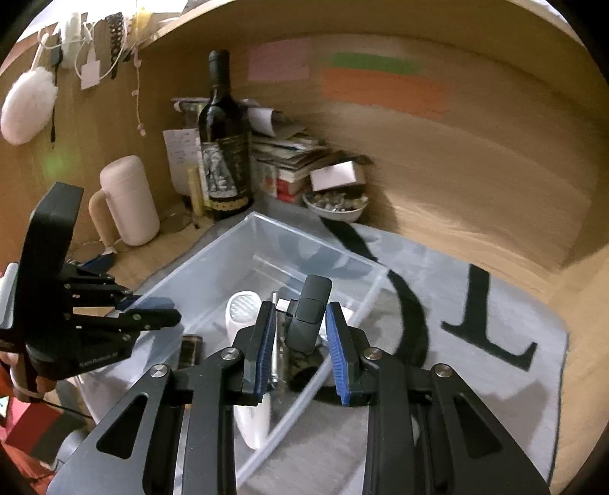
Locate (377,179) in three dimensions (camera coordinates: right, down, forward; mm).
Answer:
(139, -130, 384)

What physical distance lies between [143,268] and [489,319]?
20.36 inches

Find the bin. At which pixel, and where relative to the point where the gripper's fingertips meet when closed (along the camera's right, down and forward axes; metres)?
(213, 263), offset (-0.090, -0.026, 0.108)

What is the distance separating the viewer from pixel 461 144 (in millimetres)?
265

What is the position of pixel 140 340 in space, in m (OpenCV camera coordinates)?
(-0.179, 0.099, 0.210)

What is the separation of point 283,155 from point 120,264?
0.325 meters

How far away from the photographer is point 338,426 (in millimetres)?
161

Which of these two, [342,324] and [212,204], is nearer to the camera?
[342,324]

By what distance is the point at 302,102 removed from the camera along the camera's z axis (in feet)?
1.221

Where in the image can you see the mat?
(476, 305)

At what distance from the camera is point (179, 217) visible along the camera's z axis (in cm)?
42.7

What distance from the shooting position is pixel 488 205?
0.284 m

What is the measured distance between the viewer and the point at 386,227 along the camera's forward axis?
1.368 ft

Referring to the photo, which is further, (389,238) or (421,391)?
(389,238)

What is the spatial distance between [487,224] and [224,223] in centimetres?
43.3

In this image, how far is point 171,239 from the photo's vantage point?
1.232 ft

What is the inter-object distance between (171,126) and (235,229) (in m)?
0.315

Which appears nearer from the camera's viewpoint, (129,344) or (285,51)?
(129,344)

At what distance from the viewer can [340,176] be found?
0.343 m

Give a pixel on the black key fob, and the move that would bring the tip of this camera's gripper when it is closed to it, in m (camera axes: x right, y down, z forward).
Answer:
[308,312], offset (0.005, -0.002, 0.003)
